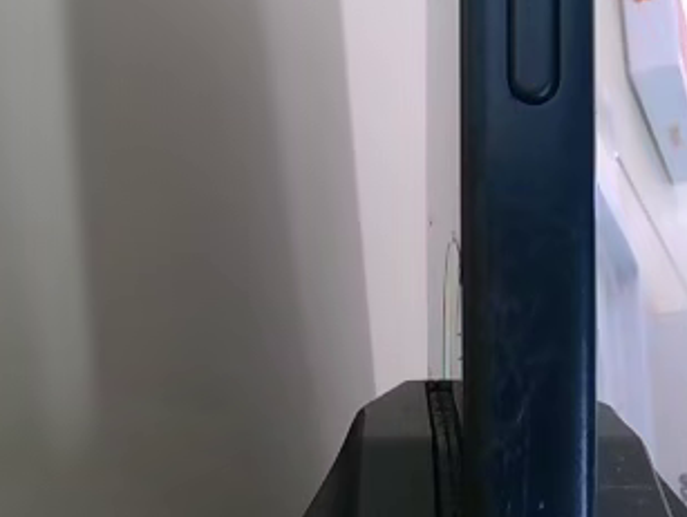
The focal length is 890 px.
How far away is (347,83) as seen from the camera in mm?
153

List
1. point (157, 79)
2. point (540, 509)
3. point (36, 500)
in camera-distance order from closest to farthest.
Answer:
point (540, 509)
point (36, 500)
point (157, 79)

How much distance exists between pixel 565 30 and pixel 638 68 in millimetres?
443

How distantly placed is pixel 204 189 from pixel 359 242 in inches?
1.64

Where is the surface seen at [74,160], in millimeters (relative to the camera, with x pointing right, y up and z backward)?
(-28, 10, -94)

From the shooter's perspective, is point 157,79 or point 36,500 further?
point 157,79

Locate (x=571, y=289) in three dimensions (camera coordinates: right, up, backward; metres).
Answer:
(0.016, -0.002, -0.060)

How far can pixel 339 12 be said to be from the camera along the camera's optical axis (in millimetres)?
155

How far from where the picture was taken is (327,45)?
149mm

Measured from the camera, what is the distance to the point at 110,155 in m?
0.10

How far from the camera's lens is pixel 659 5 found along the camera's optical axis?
1.561ft

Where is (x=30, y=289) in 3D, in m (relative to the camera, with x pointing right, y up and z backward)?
(-0.030, -0.003, -0.086)

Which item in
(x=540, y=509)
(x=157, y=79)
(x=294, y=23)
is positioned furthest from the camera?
(x=294, y=23)

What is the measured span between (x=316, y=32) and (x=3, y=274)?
7.8cm

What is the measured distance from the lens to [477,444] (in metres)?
0.06

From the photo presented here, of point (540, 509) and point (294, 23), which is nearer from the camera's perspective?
point (540, 509)

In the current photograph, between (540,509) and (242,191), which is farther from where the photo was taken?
(242,191)

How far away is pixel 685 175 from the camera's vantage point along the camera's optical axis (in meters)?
0.60

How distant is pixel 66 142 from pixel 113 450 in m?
0.03

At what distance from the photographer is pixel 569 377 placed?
0.194 feet

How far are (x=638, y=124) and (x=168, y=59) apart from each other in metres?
0.44

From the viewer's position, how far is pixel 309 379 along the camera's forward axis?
12.7 cm

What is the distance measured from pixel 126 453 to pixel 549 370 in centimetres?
5.0
